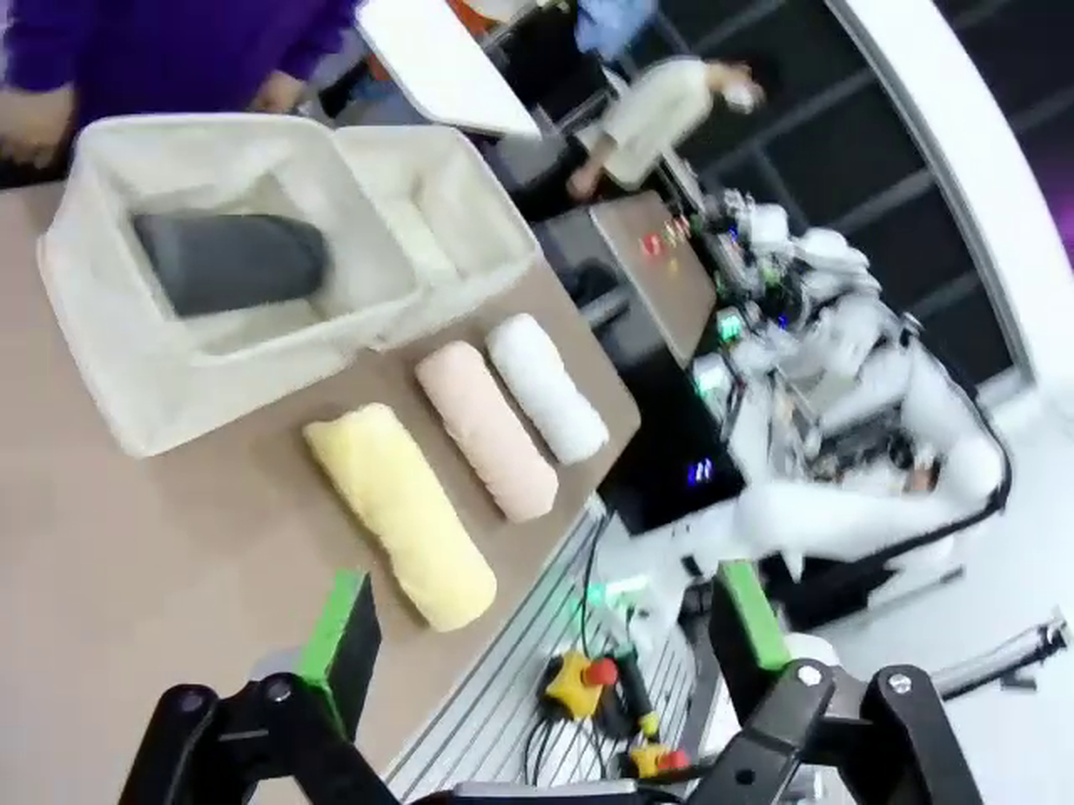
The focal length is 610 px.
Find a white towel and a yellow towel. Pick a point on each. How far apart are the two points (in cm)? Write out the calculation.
White towel: at (524, 353), depth: about 79.7 cm
Yellow towel: at (375, 462), depth: about 51.0 cm
Difference across the image: about 17.2 cm
Depth difference = 79.7 - 51.0 = 28.7 cm
Total distance = sqrt(difference across the image^2 + depth difference^2) = sqrt(17.2^2 + 28.7^2) = 33.5 cm
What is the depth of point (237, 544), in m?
0.432
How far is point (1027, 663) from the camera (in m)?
0.475
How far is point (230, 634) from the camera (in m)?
0.393
